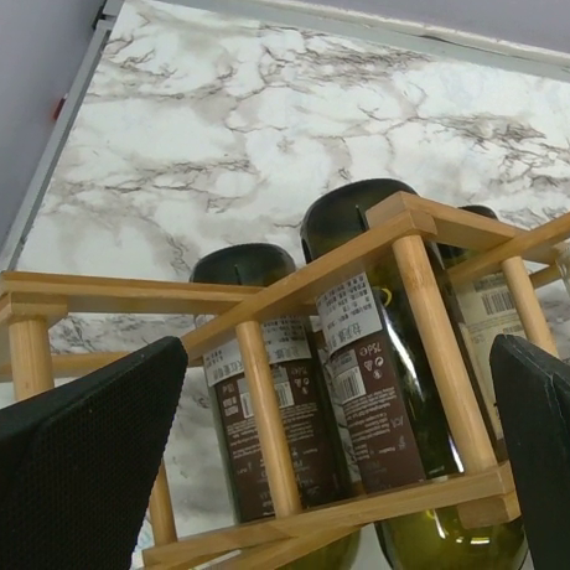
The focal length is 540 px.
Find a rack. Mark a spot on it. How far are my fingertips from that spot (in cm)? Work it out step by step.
Where the fingertips would meet: at (336, 347), depth ≈ 14.9 cm
Rack: at (1, 353), depth ≈ 21.1 cm
Forward = object depth - fingertip depth = 21.1 - 14.9 = 6.2 cm
Right of the fingertips ≈ -13.6 cm
Down from the fingertips ≈ 1.1 cm
Straight-line distance = √(forward² + right² + down²) = √(6.2² + (-13.6)² + 1.1²) = 15.0 cm
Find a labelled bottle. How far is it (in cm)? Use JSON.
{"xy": [483, 296], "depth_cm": 33.8}
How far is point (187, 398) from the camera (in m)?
0.41
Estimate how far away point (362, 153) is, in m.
0.50
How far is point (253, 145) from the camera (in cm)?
49.2
